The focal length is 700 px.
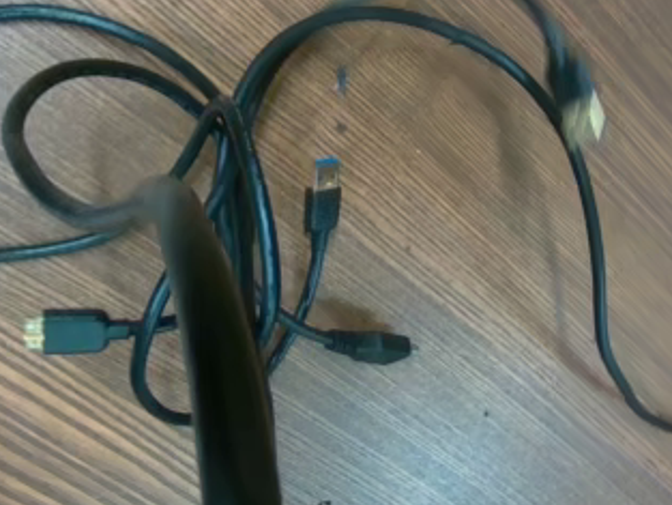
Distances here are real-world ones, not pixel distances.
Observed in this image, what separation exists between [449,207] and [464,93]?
54 mm

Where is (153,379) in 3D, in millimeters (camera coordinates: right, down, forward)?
(-81, 56, 300)

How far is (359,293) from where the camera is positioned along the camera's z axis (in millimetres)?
333

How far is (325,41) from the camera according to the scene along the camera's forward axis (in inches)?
12.19

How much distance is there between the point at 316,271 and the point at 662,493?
274mm

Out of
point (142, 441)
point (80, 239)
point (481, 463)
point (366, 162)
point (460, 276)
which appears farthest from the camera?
point (481, 463)

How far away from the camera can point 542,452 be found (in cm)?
39.0

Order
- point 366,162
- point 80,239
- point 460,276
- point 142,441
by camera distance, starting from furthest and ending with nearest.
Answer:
point 460,276
point 366,162
point 142,441
point 80,239

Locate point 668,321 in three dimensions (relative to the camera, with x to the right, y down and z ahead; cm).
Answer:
(19.0, 4.0, 41.2)

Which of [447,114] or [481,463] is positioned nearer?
[447,114]

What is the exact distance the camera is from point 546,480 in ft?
1.30

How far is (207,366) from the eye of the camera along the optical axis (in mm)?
72

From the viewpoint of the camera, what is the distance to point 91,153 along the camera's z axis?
0.28 m

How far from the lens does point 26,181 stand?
0.884 ft

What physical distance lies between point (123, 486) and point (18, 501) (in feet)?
0.15

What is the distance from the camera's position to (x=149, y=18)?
0.28m

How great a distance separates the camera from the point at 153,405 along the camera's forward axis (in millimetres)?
299

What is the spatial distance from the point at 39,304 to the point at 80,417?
2.09 inches

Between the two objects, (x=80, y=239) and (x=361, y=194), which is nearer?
(x=80, y=239)

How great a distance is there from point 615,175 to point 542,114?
57 mm

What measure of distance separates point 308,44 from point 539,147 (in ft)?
0.43

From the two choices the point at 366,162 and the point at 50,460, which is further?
the point at 366,162

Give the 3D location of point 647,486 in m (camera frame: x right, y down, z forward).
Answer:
(0.188, 0.142, 0.426)
